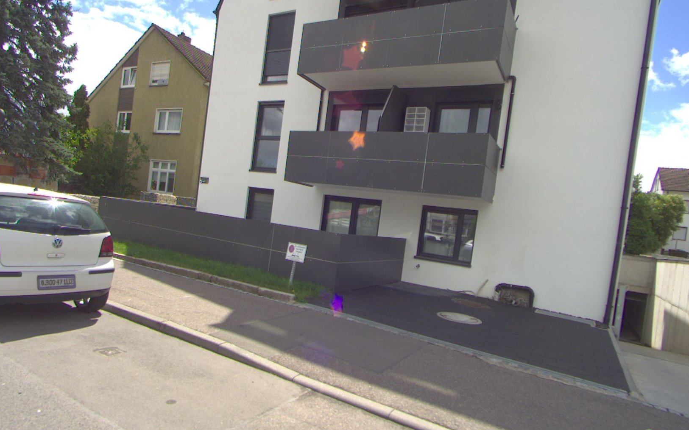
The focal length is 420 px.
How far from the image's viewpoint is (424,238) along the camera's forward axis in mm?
11201

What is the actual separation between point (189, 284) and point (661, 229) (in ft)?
145

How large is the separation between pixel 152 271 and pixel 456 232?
288 inches

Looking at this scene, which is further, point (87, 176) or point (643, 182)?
point (643, 182)

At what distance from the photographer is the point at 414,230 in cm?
1121

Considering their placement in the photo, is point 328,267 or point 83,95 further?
point 83,95

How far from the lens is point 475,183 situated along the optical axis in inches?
354

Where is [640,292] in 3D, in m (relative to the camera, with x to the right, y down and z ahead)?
(16.09, 4.09, 23.15)

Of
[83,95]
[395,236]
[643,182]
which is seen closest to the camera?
[395,236]

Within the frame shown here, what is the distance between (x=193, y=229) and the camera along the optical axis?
1006cm

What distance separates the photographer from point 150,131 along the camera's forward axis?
24.0 m

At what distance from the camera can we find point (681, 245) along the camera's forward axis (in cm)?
4390

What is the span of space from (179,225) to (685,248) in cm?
5127

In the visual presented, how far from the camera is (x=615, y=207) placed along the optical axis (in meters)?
9.13

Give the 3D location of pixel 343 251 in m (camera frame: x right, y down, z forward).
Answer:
(-0.02, 0.69, 8.15)

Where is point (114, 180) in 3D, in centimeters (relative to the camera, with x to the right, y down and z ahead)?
(-1275, -183, 2287)

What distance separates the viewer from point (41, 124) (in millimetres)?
15836

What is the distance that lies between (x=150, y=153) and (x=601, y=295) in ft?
74.6

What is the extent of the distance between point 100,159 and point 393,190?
18493 mm

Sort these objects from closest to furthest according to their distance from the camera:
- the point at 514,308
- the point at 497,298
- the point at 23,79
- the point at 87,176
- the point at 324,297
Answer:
the point at 324,297 → the point at 514,308 → the point at 497,298 → the point at 23,79 → the point at 87,176

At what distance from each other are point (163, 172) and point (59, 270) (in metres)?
20.4

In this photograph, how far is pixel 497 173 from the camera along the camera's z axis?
404 inches

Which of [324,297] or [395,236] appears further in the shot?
[395,236]
